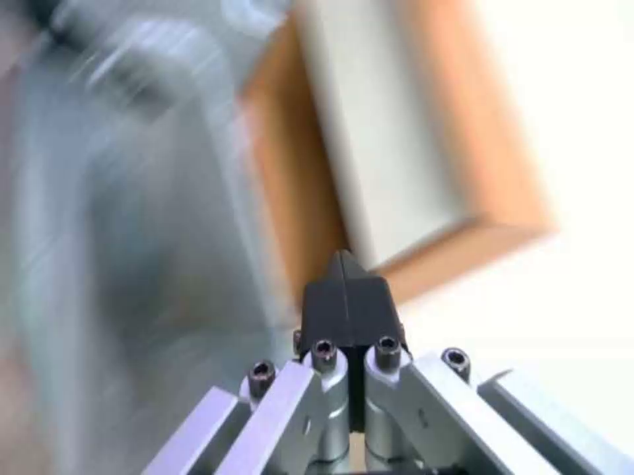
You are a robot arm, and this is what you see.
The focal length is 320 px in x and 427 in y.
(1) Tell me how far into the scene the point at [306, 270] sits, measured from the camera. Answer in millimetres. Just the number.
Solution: 665
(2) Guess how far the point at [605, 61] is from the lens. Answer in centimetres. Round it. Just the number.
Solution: 50
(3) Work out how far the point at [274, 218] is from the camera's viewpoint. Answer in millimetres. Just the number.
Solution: 649
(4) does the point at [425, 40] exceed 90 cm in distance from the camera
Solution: no
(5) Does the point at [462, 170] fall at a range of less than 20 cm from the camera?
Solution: no
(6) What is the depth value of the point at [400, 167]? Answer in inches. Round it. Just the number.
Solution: 16
